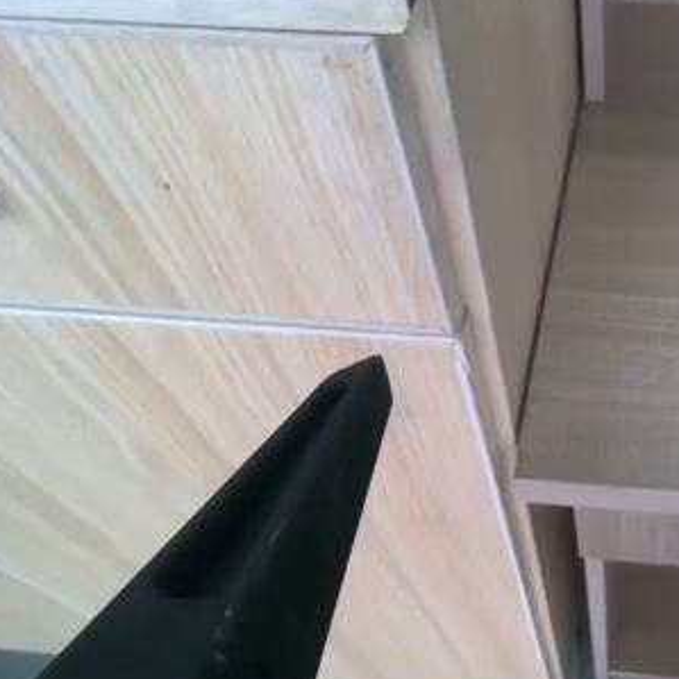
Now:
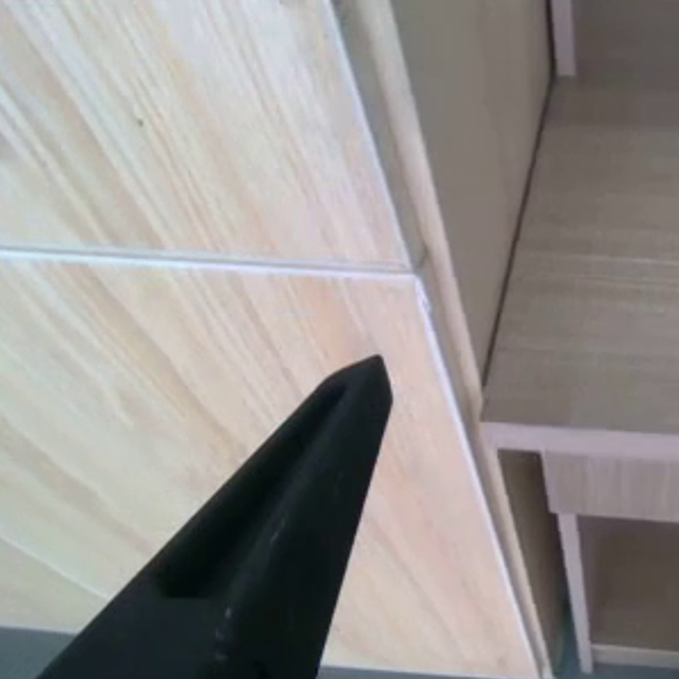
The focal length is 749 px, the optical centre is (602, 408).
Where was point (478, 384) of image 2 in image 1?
[511, 439]
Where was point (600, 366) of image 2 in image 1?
[640, 418]
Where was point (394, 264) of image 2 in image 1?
[433, 327]
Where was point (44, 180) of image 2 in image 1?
[60, 241]
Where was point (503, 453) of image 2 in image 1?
[534, 506]
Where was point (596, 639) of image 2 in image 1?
[613, 666]
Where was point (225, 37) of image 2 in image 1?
[262, 101]
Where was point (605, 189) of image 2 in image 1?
[639, 223]
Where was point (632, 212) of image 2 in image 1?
[668, 248]
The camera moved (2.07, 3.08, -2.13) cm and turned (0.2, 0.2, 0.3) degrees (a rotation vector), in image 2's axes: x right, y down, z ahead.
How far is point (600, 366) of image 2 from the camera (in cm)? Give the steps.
In image 1: (640, 418)
Lens distortion: small
With the camera's turn undone = (640, 418) rotated by (-0.2, -0.2, -0.3) degrees = (637, 420)
Shift in y = 420 - 366 = 54 px
Pixels from centre = 420 - 408 = 12 px
Depth = (focal length * move down - pixels from centre * move ahead) / shift = (749 * 3.08 - 12 * (-2.13)) / 54 = (2306.92 - (-25.56)) / 54 = 2332.48 / 54 = 43.2 cm
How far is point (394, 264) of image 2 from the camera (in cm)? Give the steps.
In image 1: (433, 327)
Lens distortion: small
With the camera's turn undone = (433, 327) rotated by (-0.2, -0.2, -0.3) degrees = (430, 330)
Shift in y = 330 - 264 = 66 px
Pixels from centre = 330 - 408 = -78 px
Depth = (focal length * move down - pixels from centre * move ahead) / shift = (749 * 3.08 - (-78) * (-2.13)) / 66 = (2306.92 - 166.14) / 66 = 2140.78 / 66 = 32.4 cm
